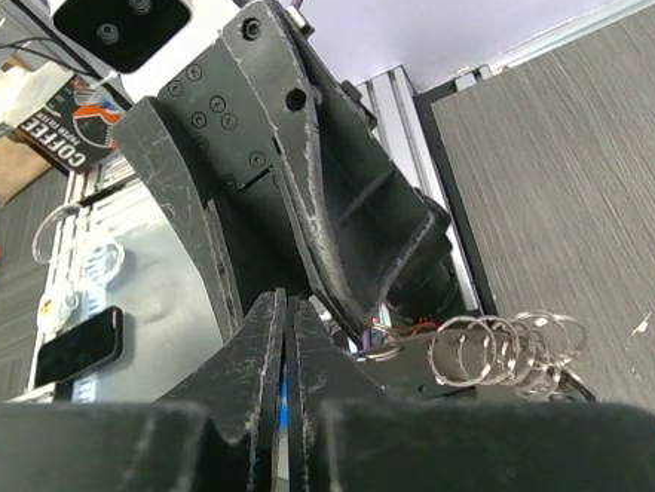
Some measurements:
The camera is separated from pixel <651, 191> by 0.51 m.
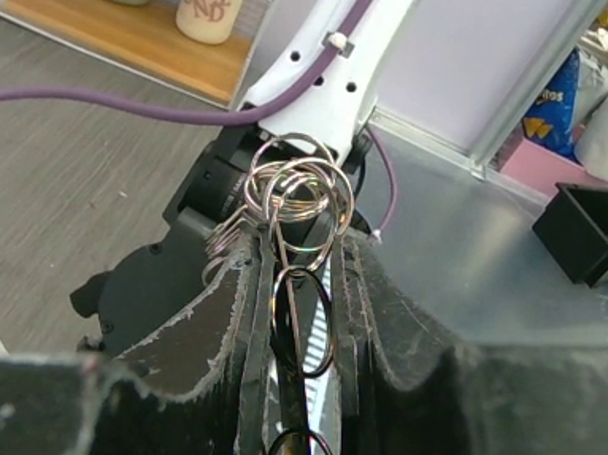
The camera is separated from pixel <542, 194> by 0.94 m.
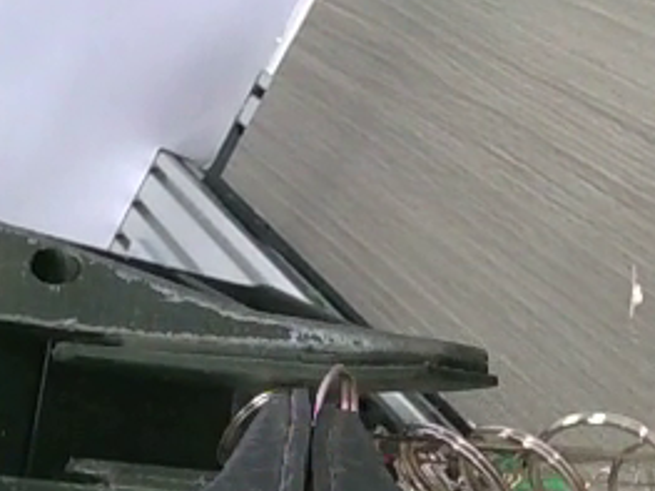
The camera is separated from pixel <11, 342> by 0.19 m.
